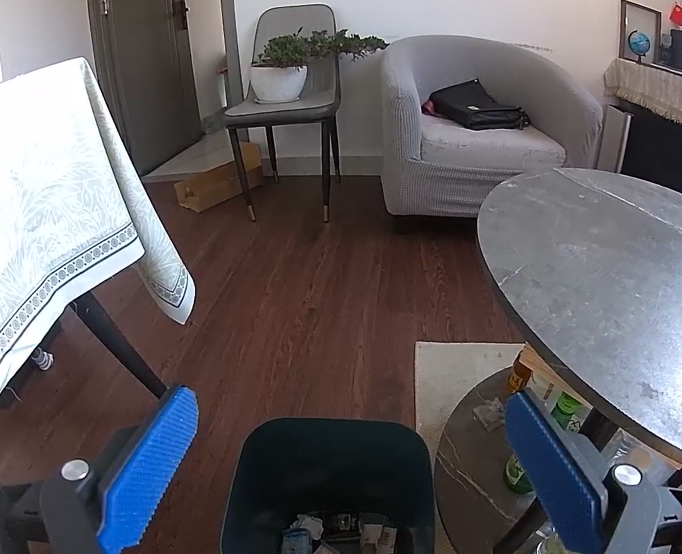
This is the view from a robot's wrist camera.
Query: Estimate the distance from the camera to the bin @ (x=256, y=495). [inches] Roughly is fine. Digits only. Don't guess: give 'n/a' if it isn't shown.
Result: 18
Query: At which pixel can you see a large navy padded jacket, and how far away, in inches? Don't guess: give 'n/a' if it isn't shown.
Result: n/a
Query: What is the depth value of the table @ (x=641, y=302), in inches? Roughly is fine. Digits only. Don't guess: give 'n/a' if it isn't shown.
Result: 10
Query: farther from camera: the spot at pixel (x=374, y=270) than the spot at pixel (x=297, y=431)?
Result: Yes.
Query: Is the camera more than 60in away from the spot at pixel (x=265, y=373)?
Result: No.
